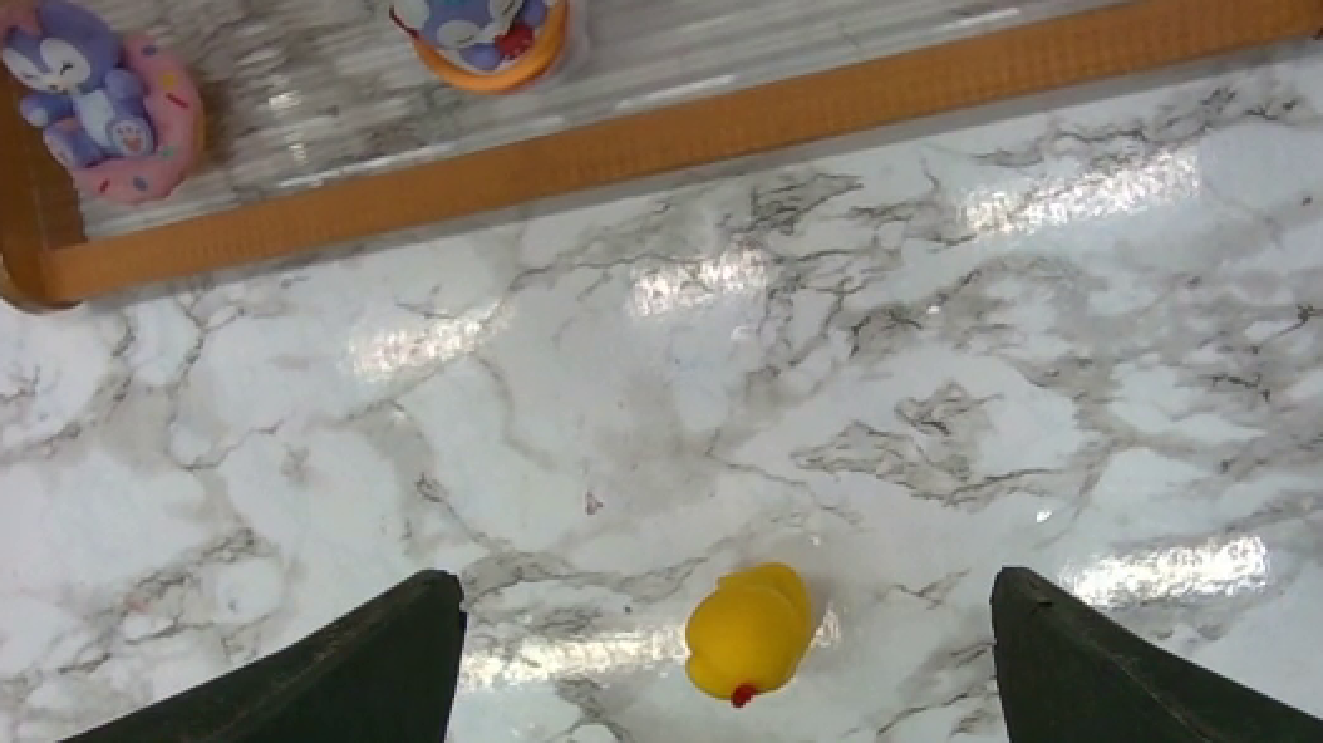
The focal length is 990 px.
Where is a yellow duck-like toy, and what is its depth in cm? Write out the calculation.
Position in the image: (751, 626)
Opposite edges: (710, 597), (794, 672)
Size in the image = √((794 − 710)² + (672 − 597)²) = 113 px
Actual size ≈ 3.7 cm
Depth = focal length × actual size / size in the image = 990 × 3.7 / 113 = 32.4 cm
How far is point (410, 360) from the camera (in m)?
0.388
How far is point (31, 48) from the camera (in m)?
0.329
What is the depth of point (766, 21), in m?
0.344
